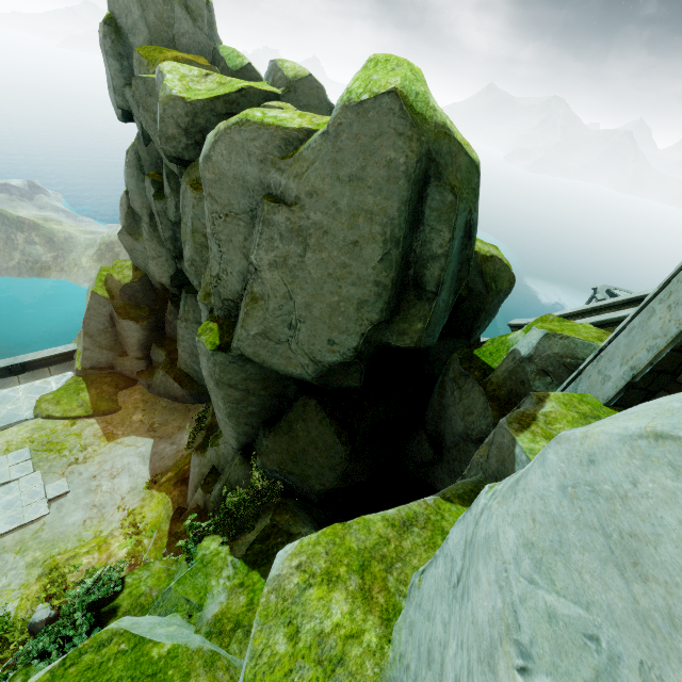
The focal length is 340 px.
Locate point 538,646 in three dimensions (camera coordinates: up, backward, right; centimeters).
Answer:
(-129, -144, 83)

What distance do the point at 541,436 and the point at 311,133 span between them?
218 inches

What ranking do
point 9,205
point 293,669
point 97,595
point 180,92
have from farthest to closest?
point 9,205, point 180,92, point 97,595, point 293,669

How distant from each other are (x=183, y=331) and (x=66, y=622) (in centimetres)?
1478

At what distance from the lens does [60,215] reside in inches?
2280

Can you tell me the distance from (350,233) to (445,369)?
15.0 ft

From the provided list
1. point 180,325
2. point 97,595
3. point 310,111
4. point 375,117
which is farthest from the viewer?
point 180,325

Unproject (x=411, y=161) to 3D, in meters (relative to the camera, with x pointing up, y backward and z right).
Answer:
(2.57, -4.88, 1.01)

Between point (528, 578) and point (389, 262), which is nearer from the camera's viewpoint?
point (528, 578)

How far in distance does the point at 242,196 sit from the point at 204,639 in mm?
7576

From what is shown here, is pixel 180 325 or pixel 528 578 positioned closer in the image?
pixel 528 578

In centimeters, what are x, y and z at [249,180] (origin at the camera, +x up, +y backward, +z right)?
(281, -598, -160)

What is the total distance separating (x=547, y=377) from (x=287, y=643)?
5913mm

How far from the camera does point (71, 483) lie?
629 inches

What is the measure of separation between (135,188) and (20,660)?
16.7 m

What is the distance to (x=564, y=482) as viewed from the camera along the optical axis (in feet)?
5.74

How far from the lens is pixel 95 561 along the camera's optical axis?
43.4 feet

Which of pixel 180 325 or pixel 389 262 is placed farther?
pixel 180 325

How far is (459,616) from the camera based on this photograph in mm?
2076

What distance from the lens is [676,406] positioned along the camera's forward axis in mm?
1803

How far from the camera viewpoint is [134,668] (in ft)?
16.5

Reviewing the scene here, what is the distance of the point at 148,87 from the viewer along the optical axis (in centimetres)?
1031

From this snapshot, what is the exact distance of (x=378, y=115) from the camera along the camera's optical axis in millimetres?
4770
